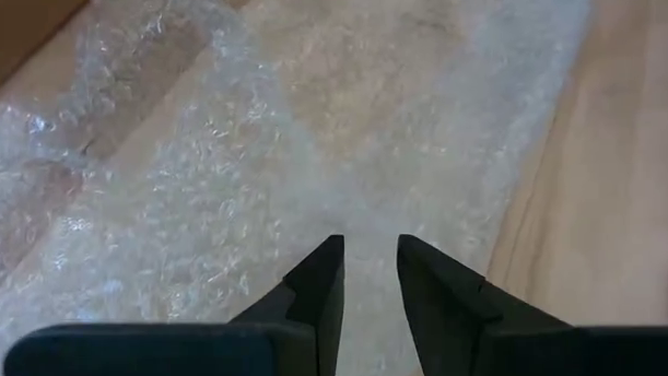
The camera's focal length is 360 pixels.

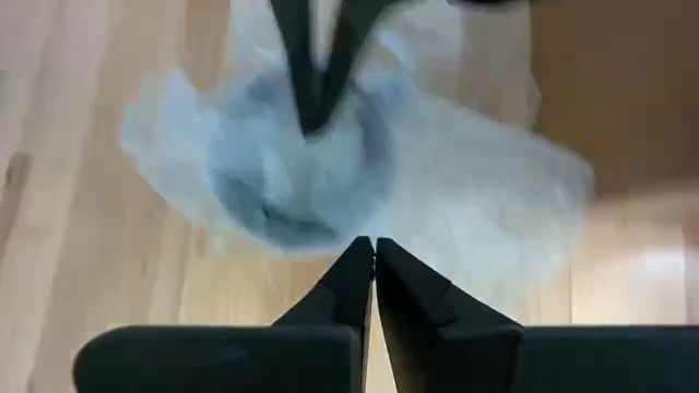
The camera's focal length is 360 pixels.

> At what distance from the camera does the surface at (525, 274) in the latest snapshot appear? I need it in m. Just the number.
0.248
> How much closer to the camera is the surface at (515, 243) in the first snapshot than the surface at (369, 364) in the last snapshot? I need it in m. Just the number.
0.032
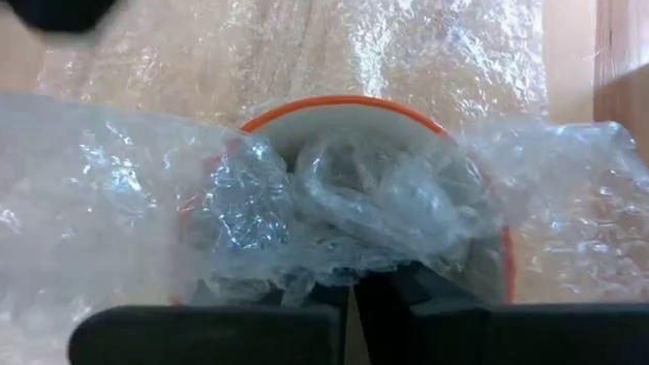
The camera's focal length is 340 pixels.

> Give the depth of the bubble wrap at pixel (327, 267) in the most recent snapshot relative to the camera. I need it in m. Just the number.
0.072
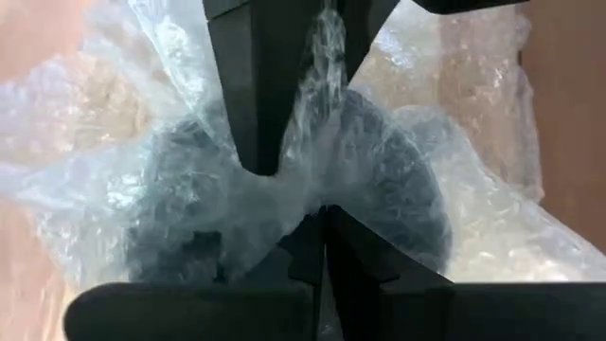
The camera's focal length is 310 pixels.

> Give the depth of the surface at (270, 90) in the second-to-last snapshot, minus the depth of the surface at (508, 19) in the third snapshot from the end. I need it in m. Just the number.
-0.079
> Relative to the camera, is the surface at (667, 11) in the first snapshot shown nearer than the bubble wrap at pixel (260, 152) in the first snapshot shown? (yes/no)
No.
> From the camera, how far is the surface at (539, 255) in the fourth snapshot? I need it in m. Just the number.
0.164
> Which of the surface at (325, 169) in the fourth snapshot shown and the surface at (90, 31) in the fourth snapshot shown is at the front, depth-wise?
surface at (325, 169) in the fourth snapshot shown
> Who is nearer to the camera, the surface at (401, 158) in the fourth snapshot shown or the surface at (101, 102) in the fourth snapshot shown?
surface at (401, 158) in the fourth snapshot shown
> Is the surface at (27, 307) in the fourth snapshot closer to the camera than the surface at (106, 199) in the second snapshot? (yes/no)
Yes.
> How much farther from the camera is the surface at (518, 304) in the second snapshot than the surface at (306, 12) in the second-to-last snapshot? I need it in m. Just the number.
0.042
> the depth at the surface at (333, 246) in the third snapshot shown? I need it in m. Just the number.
0.084
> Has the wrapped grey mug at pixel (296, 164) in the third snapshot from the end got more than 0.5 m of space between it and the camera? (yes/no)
No.
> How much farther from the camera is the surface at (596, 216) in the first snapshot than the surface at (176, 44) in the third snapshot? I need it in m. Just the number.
0.032
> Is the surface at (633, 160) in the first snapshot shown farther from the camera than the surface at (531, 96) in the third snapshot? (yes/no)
Yes.
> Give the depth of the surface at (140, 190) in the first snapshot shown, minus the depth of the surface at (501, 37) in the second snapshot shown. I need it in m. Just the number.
-0.112
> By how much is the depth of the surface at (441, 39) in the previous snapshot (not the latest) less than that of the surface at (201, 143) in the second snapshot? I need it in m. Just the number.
0.043
